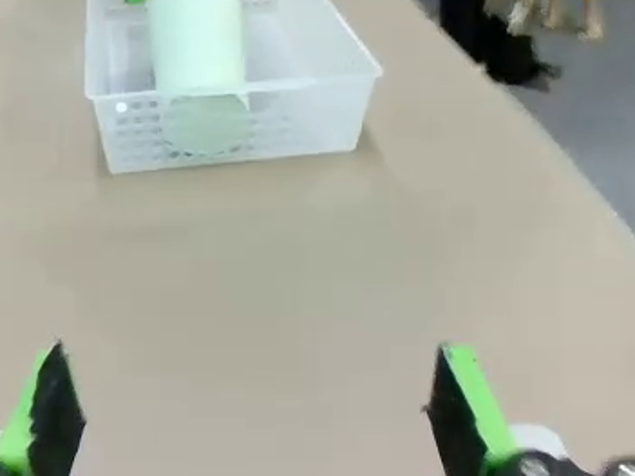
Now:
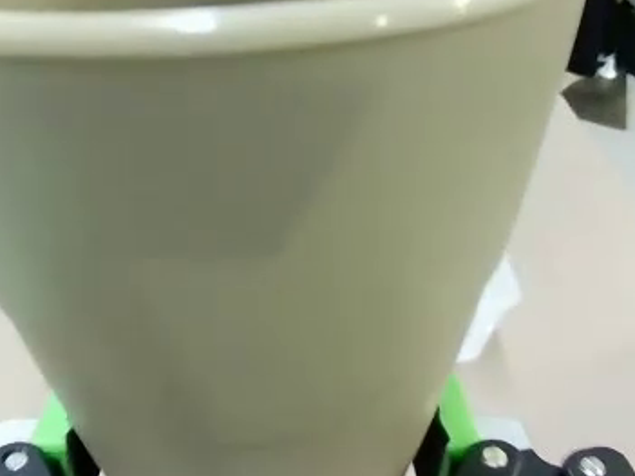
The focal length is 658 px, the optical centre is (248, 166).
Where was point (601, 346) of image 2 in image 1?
[458, 150]
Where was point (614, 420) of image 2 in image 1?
[476, 194]
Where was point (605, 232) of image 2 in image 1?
[456, 86]
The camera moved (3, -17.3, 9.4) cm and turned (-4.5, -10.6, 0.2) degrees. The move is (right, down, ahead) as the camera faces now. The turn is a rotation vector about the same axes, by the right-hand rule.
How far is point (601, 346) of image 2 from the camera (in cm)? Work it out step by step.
Same point in image 1: (458, 150)
Lens distortion: too large to triangulate
Estimated depth ≈ 38.3 cm
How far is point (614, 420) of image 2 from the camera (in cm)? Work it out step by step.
Same point in image 1: (476, 194)
Lens distortion: too large to triangulate
Estimated depth ≈ 34.3 cm
